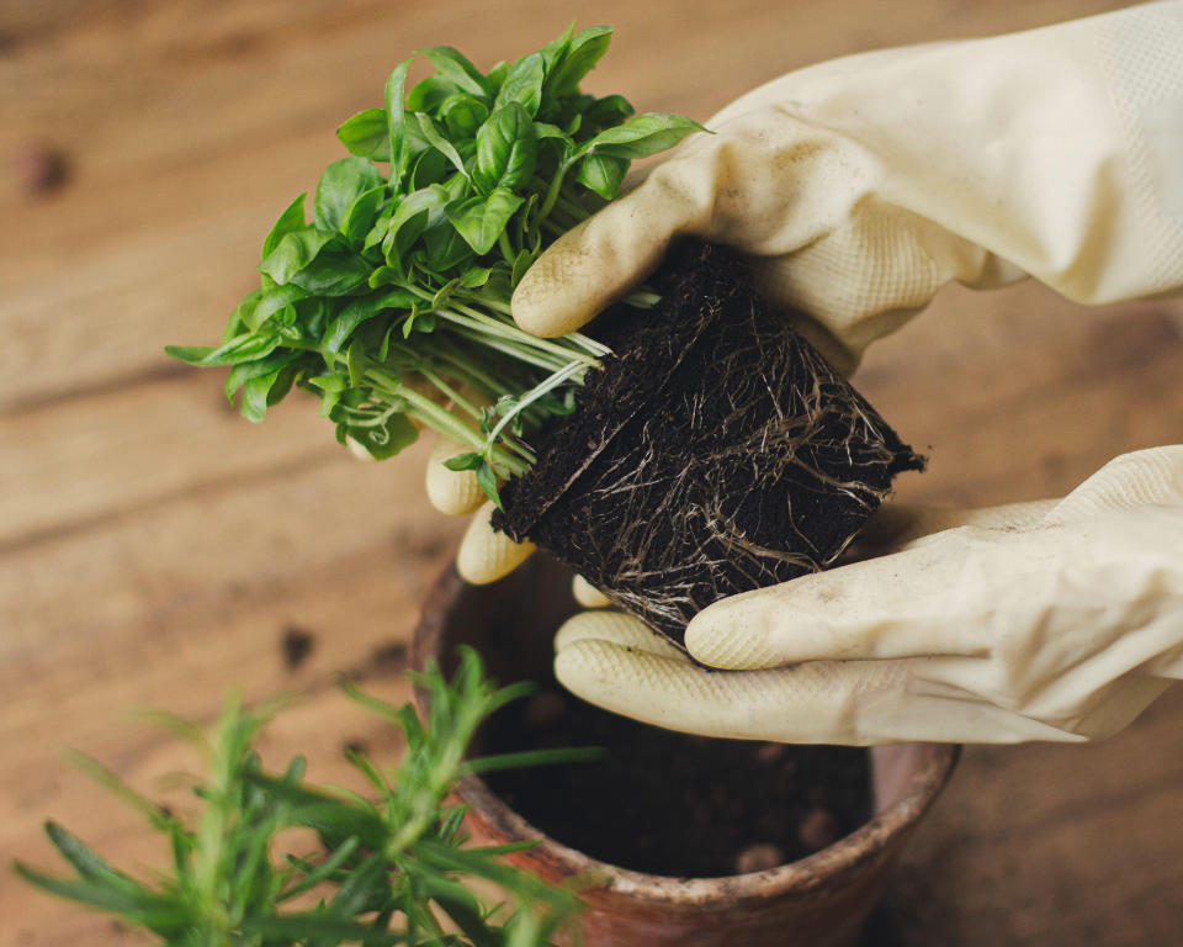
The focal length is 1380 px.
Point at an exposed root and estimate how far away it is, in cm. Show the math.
Position in the image: (705, 454)
Opposite edges: (550, 550), (838, 376)
Size in pixels = sqrt((838 - 550)^2 + (550 - 376)^2) = 336 px
Real size ≈ 9.7 cm
Distance = focal length * real size / size in pixels = 1380 * 9.7 / 336 = 39.8 cm
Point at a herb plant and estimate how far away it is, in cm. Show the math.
Position in the image: (438, 255)
Opposite edges: (260, 418), (608, 30)
Size in pixels = sqrt((608 - 260)^2 + (418 - 30)^2) = 521 px
Real size ≈ 14.1 cm
Distance = focal length * real size / size in pixels = 1380 * 14.1 / 521 = 37.3 cm
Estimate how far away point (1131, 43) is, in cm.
41.9
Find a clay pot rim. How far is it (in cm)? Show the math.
Position in the image: (679, 885)
Opposite edges: (417, 701), (875, 856)
Size in pixels = sqrt((875 - 417)^2 + (856 - 701)^2) = 484 px
Real size ≈ 12.9 cm
Distance = focal length * real size / size in pixels = 1380 * 12.9 / 484 = 36.8 cm
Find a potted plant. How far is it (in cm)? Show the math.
Position in the image: (562, 416)
Opposite edges: (322, 175), (845, 545)
Size in pixels = sqrt((845 - 322)^2 + (545 - 175)^2) = 641 px
Real size ≈ 18.3 cm
Distance = focal length * real size / size in pixels = 1380 * 18.3 / 641 = 39.4 cm
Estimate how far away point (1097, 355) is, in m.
0.58
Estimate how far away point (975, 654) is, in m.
0.37
